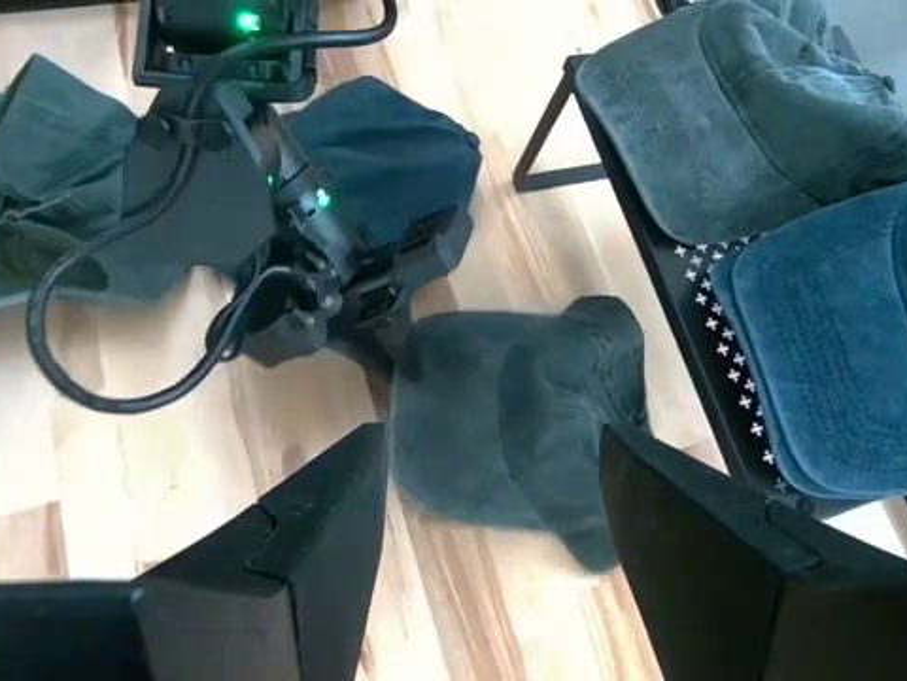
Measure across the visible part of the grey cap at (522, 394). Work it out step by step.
True size ≈ 15.9 cm
Edge pixels: (492, 526), (541, 314)
Size in pixels = sqrt((541 - 492)^2 + (526 - 314)^2) = 218 px
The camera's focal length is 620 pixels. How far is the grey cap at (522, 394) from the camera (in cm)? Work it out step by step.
Depth = focal length * true size / size in pixels = 620 * 15.9 / 218 = 45.2 cm
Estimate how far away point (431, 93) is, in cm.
57.1
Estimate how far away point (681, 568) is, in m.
0.077
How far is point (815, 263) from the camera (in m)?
0.322
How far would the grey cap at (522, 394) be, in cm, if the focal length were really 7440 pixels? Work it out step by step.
Depth = focal length * true size / size in pixels = 7440 * 15.9 / 218 = 542.6 cm
